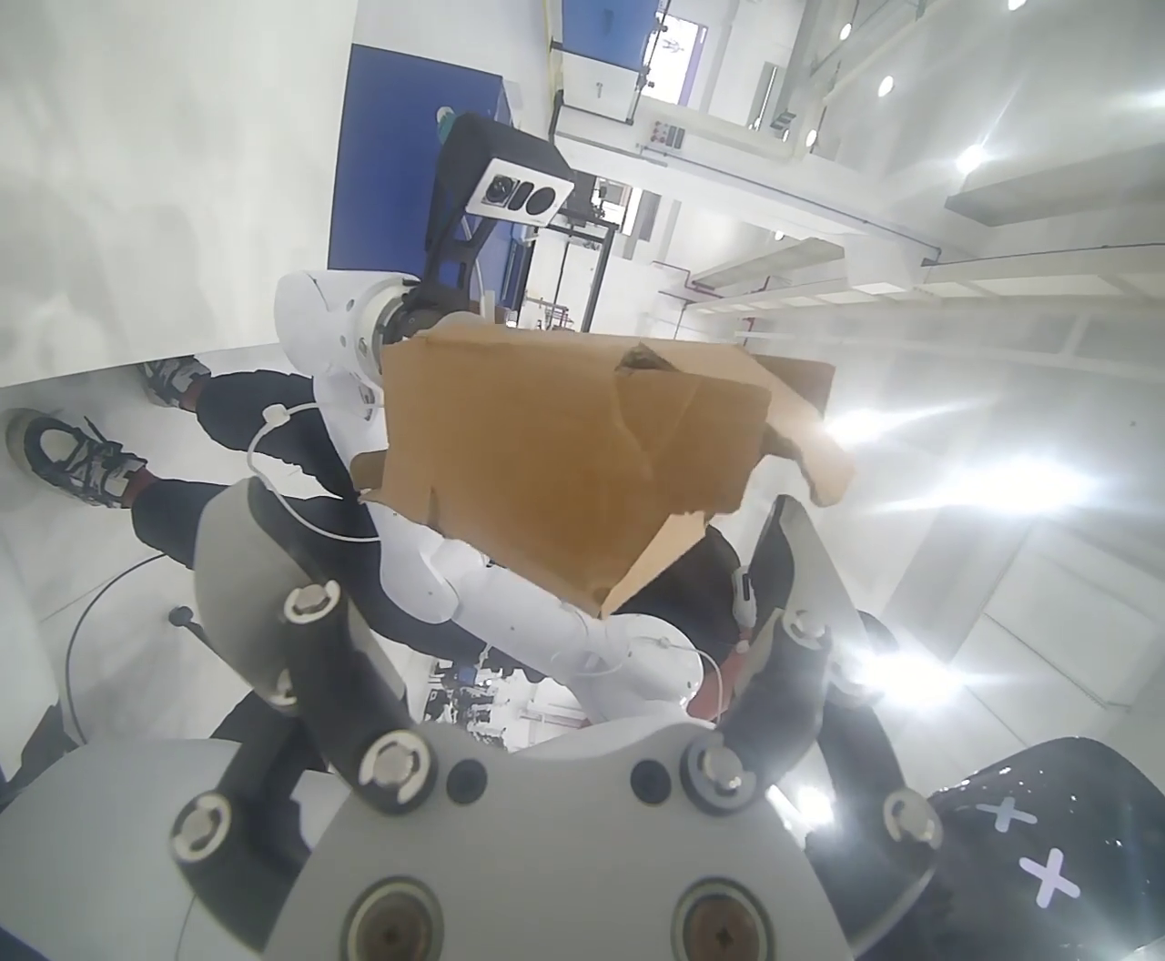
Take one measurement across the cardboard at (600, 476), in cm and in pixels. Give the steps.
Actual size ≈ 7.8 cm
Edge pixels: (586, 611), (615, 336)
Size in the image = √((615 - 586)² + (611 - 336)²) = 277 px
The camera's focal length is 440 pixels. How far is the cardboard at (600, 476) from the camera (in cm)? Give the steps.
Depth = focal length × actual size / size in the image = 440 × 7.8 / 277 = 12.4 cm
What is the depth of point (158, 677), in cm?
128.3
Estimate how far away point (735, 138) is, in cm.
523.2
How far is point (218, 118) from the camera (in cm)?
33.6
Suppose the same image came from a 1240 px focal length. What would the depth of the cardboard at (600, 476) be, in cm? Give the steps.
Depth = focal length × actual size / size in the image = 1240 × 7.8 / 277 = 34.9 cm
